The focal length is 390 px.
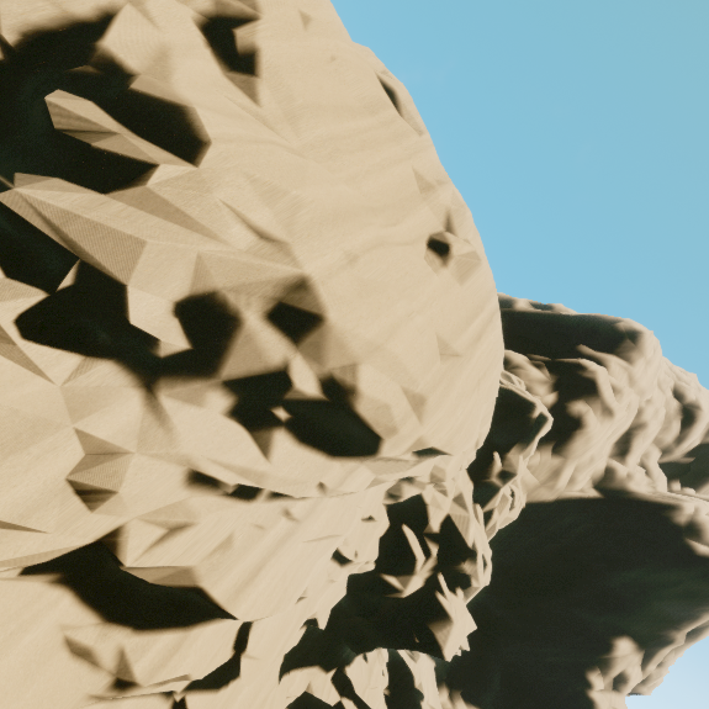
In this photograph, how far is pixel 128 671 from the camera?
638 centimetres

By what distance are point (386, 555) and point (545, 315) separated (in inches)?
775

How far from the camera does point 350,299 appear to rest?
613 cm

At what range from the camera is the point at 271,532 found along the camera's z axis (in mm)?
6957

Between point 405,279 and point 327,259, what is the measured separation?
207 centimetres

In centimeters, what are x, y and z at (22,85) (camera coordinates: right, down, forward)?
(-458, -371, 551)

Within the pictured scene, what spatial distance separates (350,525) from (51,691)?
5.59m

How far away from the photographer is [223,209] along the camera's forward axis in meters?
5.34

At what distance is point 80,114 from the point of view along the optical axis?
4.92 metres

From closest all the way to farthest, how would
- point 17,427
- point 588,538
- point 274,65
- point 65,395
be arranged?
point 17,427 → point 65,395 → point 274,65 → point 588,538

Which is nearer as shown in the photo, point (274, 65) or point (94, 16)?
point (94, 16)

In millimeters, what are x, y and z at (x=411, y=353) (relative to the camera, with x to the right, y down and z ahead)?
(1002, -25, 6913)

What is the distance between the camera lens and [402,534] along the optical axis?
13.3m

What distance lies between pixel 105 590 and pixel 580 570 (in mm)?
28347

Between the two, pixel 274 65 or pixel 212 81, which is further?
pixel 274 65

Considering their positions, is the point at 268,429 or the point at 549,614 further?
the point at 549,614

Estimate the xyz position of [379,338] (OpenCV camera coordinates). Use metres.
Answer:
(0.40, -0.26, 6.34)

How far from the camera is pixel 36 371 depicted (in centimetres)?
511

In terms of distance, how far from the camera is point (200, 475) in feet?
19.7

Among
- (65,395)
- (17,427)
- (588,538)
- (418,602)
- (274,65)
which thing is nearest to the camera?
(17,427)

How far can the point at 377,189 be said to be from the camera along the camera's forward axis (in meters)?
8.46

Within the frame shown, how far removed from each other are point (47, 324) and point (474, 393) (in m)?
7.91

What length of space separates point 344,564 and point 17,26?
1320cm
